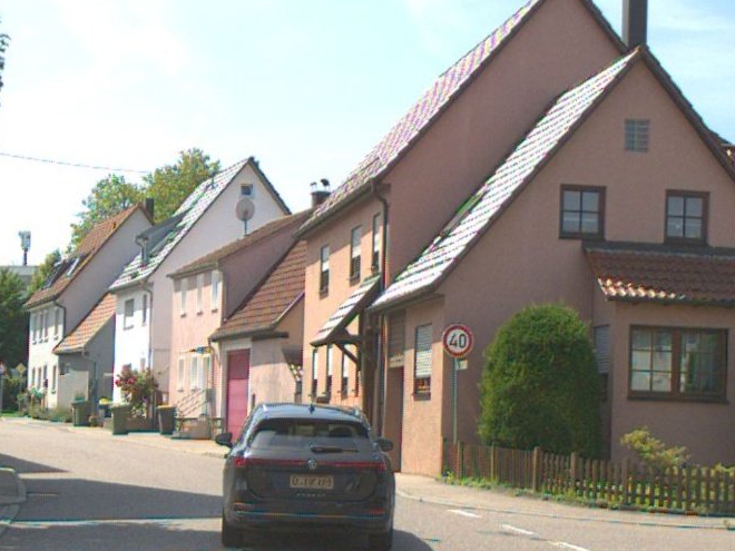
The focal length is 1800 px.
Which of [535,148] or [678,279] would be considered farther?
[535,148]

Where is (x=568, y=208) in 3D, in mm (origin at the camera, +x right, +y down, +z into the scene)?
(4222, -1326, 38709)

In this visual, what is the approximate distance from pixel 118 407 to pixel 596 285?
34236 millimetres

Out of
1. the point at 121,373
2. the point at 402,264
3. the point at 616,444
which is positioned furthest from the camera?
the point at 121,373

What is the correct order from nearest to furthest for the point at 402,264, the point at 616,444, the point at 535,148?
the point at 616,444 < the point at 535,148 < the point at 402,264

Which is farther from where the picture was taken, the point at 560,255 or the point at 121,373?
the point at 121,373

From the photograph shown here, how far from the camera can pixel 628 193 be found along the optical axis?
118ft

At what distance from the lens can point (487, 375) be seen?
33492 mm

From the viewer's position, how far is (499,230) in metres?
35.3

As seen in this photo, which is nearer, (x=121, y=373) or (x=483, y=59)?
(x=483, y=59)

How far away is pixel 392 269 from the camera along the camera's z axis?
40.1m

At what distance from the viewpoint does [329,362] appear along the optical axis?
47.7 meters

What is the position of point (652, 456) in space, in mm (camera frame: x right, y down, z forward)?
(4743, 2901, 30545)

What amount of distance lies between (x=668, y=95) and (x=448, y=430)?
7689mm

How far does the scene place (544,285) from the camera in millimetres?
35387

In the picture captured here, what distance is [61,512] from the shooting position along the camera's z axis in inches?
920

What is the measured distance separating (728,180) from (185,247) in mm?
38372

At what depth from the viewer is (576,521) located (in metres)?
26.0

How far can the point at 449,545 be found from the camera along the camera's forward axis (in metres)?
19.7

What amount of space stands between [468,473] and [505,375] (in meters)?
1.87

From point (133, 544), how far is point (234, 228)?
2134 inches

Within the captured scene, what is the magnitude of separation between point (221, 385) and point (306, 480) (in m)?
43.9

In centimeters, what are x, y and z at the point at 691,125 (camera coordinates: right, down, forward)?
(630, -278, 3630)
